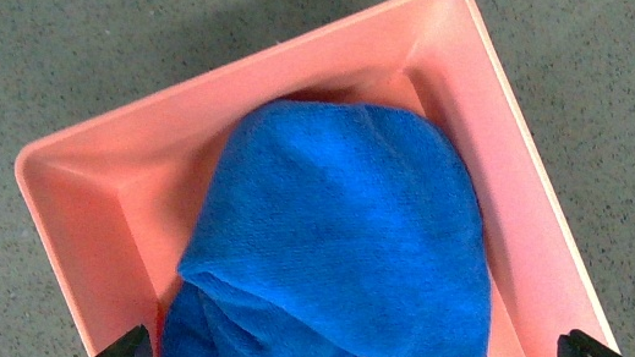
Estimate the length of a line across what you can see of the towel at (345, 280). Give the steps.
Physical span ≈ 18.6 cm
Opposite edges: (181, 274), (490, 287)
Span in pixels = √((490 - 181)² + (287 - 274)²) = 309 px
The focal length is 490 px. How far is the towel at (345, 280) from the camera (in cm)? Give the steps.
Distance = focal length · physical span / span in pixels = 490 · 18.6 / 309 = 29.5 cm
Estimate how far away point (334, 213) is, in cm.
27.5
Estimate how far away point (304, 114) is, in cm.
27.7
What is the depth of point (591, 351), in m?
0.090
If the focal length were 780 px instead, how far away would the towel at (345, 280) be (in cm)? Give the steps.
Distance = focal length · physical span / span in pixels = 780 · 18.6 / 309 = 47.0 cm
